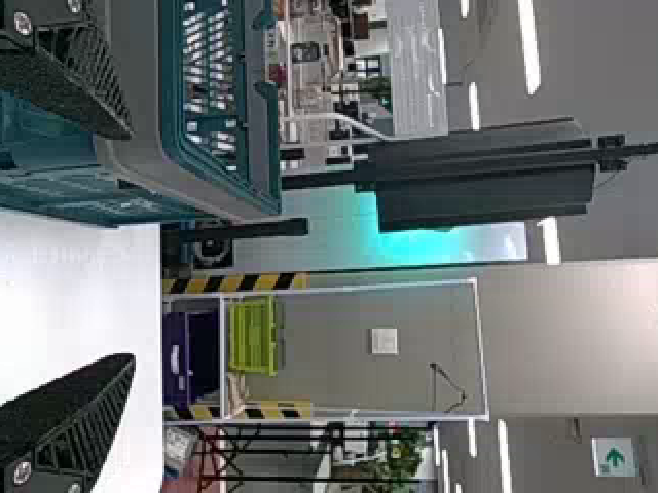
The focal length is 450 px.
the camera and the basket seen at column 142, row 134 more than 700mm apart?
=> no
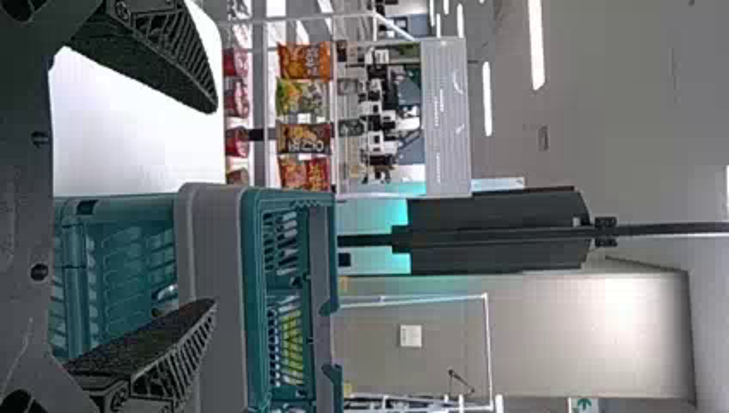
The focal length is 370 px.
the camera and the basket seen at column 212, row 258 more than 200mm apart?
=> yes
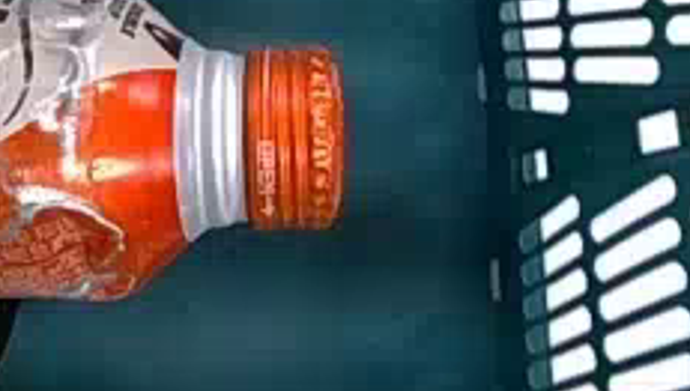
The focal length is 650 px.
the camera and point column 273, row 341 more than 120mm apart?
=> yes
